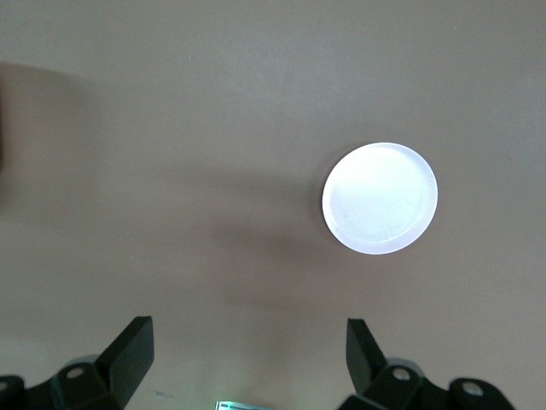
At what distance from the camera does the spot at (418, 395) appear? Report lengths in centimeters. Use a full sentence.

The camera sees the spot at (418, 395) at a depth of 9.7 centimeters.

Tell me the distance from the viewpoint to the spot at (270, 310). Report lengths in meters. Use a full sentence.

In this image, the depth of the spot at (270, 310) is roughly 0.602 meters.

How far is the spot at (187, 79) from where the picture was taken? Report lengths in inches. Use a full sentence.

The spot at (187, 79) lies at roughly 19.9 inches from the camera.

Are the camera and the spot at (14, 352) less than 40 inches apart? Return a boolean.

True

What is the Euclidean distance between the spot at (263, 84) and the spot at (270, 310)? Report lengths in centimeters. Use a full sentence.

A string stretched from the spot at (263, 84) to the spot at (270, 310) would measure 38.9 centimeters.

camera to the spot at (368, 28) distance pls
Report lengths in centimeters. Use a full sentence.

From the lens, the spot at (368, 28) is about 48.3 centimeters away.

